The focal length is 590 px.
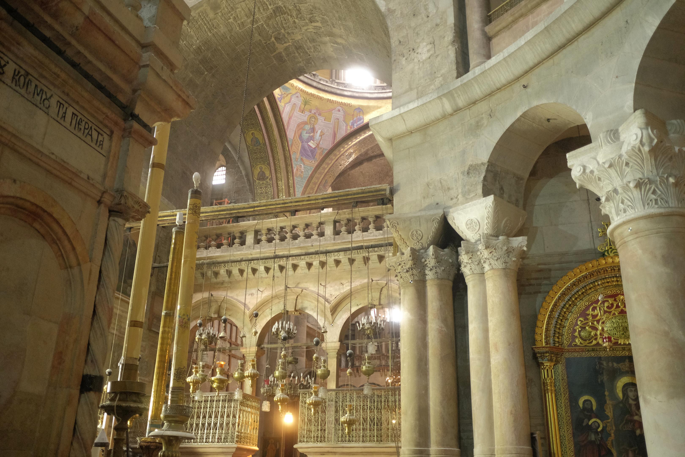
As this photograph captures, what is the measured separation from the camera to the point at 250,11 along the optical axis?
11.0m

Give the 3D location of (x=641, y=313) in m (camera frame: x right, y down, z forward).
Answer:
(2.25, 0.64, 4.43)

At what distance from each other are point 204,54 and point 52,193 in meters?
9.45

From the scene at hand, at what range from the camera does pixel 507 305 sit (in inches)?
235

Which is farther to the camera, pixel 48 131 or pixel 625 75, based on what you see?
pixel 625 75

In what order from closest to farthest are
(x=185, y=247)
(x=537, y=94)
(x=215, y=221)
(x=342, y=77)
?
(x=185, y=247) → (x=537, y=94) → (x=215, y=221) → (x=342, y=77)

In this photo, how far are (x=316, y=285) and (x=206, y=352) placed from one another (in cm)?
299

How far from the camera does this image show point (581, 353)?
255 inches

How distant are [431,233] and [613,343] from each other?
228cm

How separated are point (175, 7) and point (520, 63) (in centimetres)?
420

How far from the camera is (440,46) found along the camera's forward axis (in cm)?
748

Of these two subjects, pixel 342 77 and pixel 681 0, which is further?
pixel 342 77

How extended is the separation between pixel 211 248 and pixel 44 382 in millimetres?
10007

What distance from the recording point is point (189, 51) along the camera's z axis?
11000 millimetres

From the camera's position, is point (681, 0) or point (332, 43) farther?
point (332, 43)

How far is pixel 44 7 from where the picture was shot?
7.76 feet

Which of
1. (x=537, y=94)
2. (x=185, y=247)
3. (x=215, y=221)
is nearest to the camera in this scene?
(x=185, y=247)

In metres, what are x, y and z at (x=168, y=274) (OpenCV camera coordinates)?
(-1.16, 0.31, 3.94)

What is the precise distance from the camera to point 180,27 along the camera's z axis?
3.16m

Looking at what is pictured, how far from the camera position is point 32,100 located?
2365 millimetres

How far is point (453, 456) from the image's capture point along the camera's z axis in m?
5.93

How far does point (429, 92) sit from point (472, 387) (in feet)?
11.6

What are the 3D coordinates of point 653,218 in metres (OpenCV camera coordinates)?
(2.42, -0.08, 4.58)
